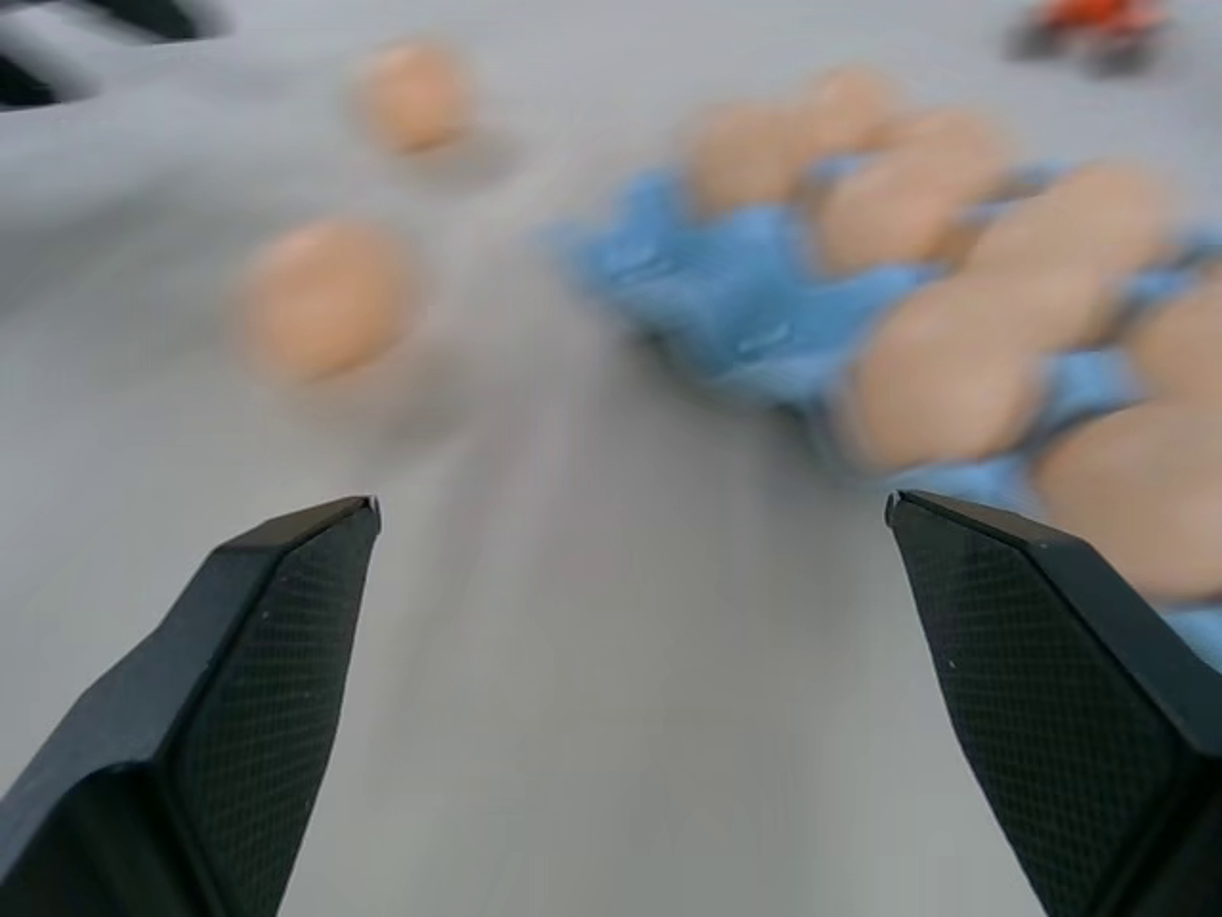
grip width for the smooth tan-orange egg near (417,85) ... 4.5cm
